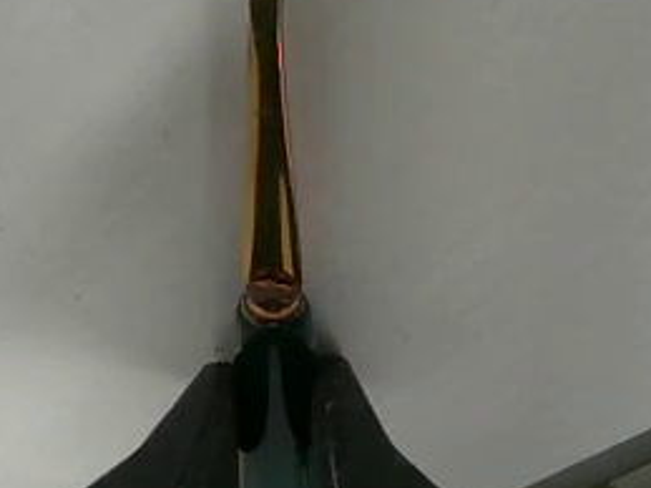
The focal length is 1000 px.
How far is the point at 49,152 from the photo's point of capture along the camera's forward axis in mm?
126

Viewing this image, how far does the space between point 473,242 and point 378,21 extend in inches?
1.34

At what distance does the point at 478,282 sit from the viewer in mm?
132

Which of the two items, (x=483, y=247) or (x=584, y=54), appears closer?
(x=584, y=54)

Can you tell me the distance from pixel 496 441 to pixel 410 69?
71 millimetres

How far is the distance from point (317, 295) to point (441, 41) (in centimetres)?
4.4

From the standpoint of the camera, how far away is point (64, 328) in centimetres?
15.1

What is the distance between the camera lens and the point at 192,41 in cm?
11.2

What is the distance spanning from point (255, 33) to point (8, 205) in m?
0.048

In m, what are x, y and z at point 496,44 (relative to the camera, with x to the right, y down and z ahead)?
(0.018, -0.021, 0.107)

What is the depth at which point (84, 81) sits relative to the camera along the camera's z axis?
0.118 metres

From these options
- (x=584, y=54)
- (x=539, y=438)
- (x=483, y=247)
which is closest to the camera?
(x=584, y=54)

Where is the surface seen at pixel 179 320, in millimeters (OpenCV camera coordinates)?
(-21, 11, 146)

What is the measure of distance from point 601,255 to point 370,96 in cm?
3.7

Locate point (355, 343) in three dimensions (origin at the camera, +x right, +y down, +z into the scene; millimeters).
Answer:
(4, 14, 144)

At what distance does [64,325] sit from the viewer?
0.494 feet

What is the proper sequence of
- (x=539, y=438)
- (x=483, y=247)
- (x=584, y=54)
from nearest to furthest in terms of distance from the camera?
(x=584, y=54)
(x=483, y=247)
(x=539, y=438)

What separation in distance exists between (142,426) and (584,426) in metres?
0.072

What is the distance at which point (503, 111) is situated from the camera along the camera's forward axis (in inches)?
4.43

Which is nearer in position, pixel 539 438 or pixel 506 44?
pixel 506 44

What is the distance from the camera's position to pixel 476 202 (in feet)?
0.401

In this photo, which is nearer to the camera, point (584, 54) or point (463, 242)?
point (584, 54)

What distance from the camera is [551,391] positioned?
5.75 inches
